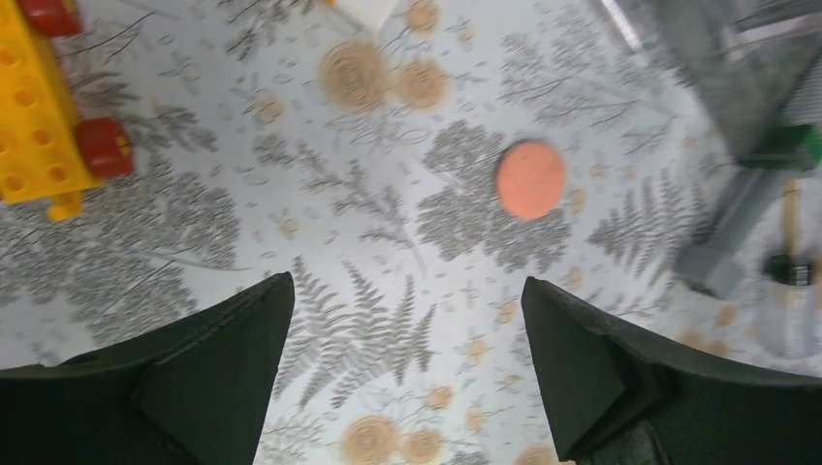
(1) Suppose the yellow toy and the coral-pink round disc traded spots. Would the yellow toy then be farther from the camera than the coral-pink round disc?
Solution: Yes
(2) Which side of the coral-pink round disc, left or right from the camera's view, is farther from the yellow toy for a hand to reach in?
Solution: Right
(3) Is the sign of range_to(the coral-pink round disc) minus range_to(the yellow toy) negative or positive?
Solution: Positive
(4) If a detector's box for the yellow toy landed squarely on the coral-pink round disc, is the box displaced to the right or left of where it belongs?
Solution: Right
